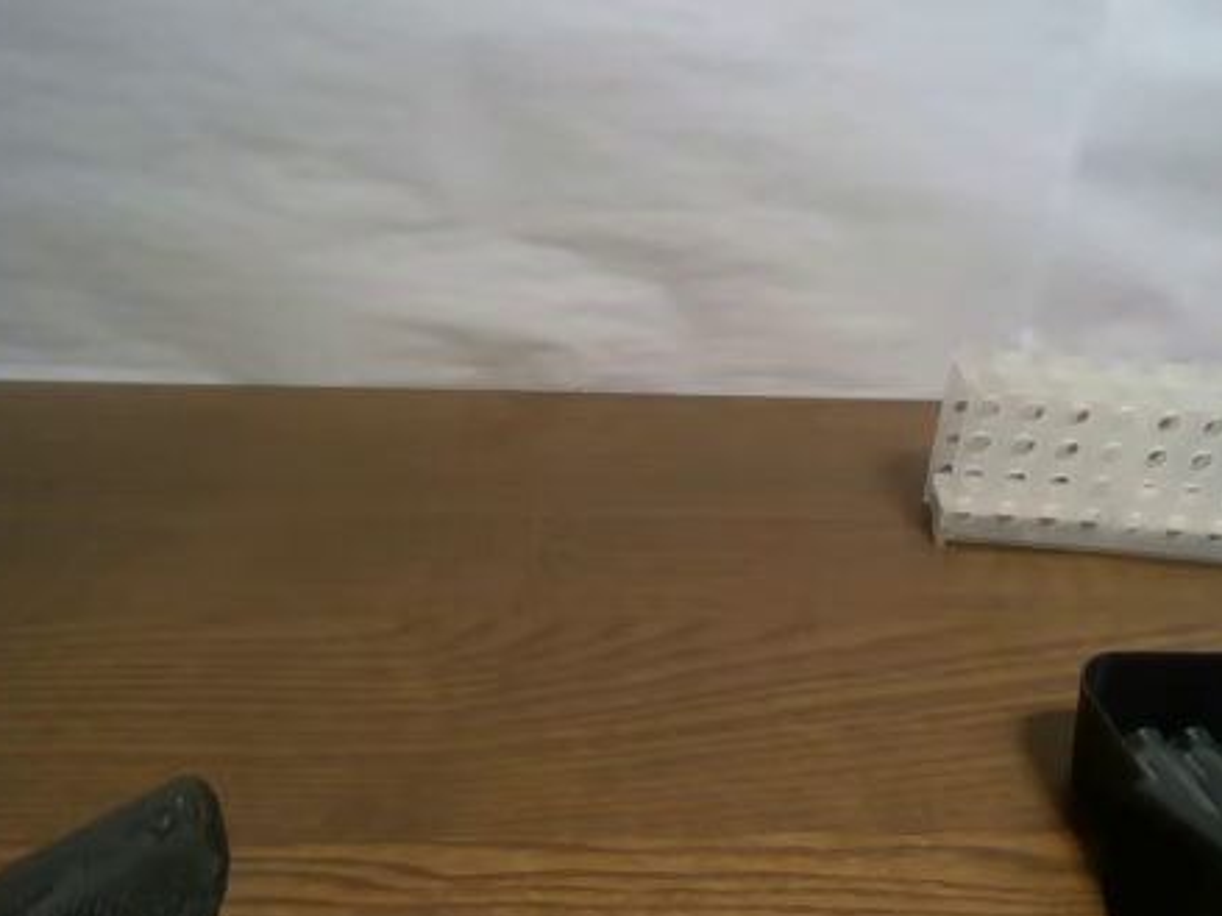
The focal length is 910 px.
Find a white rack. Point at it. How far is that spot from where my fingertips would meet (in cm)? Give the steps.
Where the fingertips would meet: at (659, 837), depth: about 9.6 cm
White rack: at (1151, 460), depth: about 46.2 cm
Ahead = object depth - fingertip depth = 46.2 - 9.6 = 36.6 cm
Right of the fingertips: about 25.4 cm
Down from the fingertips: about -5.8 cm
Distance = sqrt(ahead^2 + right^2 + down^2) = sqrt(36.6^2 + 25.4^2 + (-5.8)^2) = 44.9 cm
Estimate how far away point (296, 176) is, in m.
0.562
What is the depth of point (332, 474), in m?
0.522
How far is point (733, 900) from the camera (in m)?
0.288
